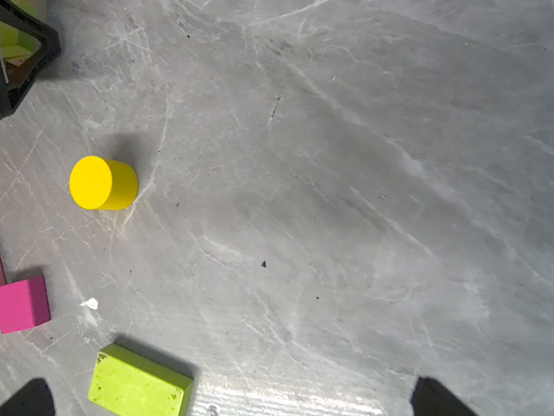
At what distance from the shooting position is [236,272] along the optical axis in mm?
221

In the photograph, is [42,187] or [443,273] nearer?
[443,273]

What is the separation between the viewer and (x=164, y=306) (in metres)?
0.228

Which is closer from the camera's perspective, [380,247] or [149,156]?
[380,247]

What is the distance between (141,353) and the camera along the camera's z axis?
0.230 meters

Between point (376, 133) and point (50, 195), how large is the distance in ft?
0.724

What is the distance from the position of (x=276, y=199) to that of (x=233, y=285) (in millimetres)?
55

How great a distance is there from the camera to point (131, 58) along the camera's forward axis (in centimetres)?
23.4

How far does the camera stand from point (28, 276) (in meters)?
0.244

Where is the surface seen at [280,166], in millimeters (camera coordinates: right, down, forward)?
(0, -24, 218)

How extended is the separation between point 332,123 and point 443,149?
5.9 centimetres

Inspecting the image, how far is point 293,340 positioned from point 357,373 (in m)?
0.037

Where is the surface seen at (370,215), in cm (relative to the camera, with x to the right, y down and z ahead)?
(5.0, 0.3, 21.1)

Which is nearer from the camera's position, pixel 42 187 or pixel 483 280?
pixel 483 280

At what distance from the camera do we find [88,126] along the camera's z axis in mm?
239

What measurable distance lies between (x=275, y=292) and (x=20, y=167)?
20.3cm

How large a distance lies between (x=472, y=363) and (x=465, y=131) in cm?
11.1

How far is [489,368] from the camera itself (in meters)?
0.202

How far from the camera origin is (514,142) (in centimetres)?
20.1

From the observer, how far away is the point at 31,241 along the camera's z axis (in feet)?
0.802

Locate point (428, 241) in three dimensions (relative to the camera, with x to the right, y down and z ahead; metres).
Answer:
(0.078, 0.016, 0.206)
